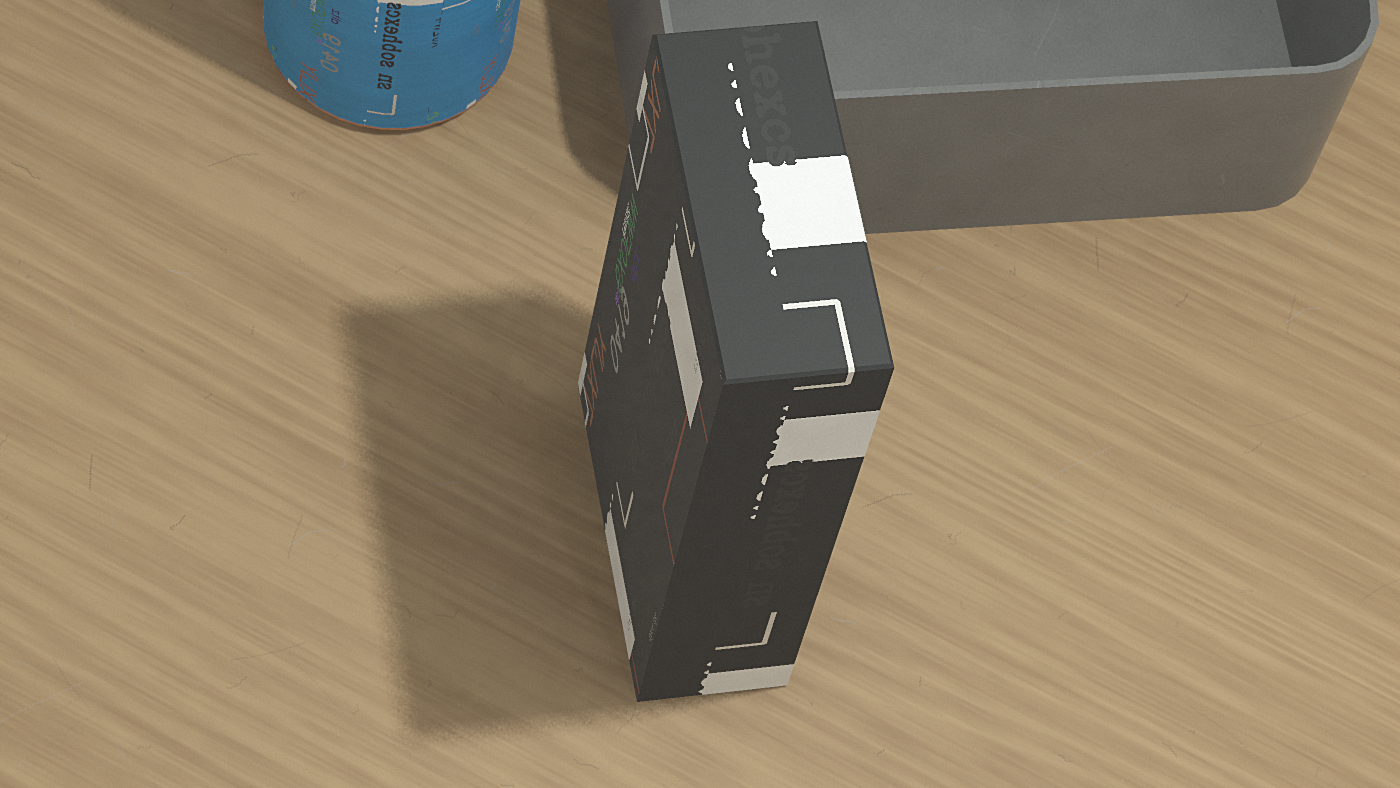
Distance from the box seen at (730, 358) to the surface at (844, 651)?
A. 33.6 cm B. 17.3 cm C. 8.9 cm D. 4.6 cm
B

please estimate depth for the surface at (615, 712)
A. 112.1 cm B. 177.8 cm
A

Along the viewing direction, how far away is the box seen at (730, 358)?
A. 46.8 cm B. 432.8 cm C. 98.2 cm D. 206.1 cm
C

